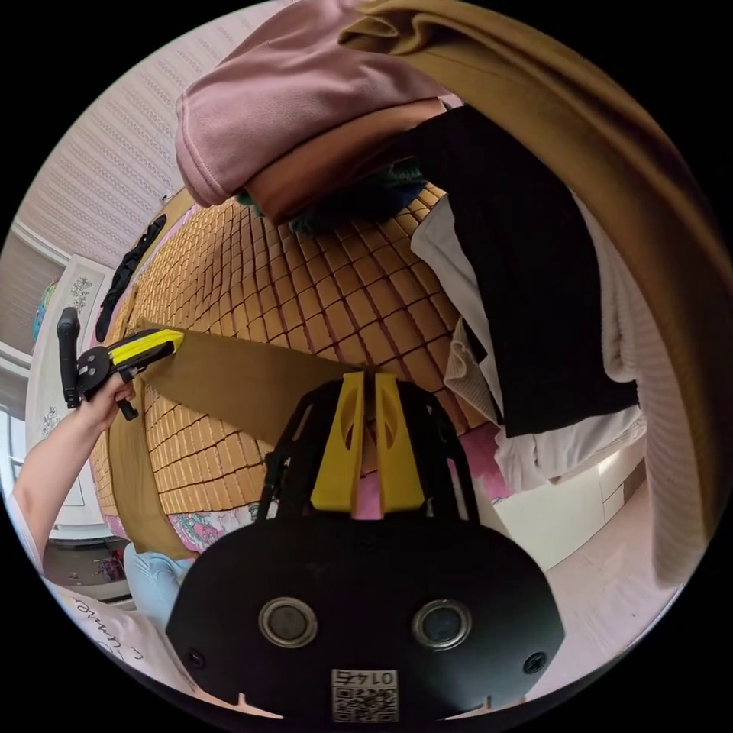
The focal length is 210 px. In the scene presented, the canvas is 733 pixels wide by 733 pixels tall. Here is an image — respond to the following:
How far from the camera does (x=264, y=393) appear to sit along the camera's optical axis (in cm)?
21.7

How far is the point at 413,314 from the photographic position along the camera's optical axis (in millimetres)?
194

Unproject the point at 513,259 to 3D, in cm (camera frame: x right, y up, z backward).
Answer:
(6.8, 5.3, -7.7)

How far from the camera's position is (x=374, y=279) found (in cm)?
21.3

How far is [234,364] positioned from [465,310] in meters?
0.26

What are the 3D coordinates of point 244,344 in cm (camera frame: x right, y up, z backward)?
(-15.0, 3.5, -23.6)

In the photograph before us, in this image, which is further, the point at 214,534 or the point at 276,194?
the point at 214,534

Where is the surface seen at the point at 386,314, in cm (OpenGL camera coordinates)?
(1.9, 5.7, -20.1)

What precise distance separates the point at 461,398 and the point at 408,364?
5.5cm

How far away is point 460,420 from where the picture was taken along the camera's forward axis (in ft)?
0.55

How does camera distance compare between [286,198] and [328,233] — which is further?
[328,233]

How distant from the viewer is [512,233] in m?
0.07

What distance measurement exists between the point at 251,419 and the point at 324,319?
0.14m

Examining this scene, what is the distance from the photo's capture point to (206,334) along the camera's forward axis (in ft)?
0.86

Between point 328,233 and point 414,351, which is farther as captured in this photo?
point 328,233

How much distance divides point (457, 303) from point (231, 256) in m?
0.39

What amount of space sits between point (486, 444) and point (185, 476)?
1.315 ft

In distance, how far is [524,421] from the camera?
0.302 ft

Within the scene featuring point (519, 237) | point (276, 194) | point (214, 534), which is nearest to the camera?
point (519, 237)

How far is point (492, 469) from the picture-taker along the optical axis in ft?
0.51

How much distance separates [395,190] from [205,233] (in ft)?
1.61

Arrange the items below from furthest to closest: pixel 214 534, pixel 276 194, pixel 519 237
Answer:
pixel 214 534 > pixel 276 194 > pixel 519 237

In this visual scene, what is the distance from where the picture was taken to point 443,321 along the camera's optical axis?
0.611ft
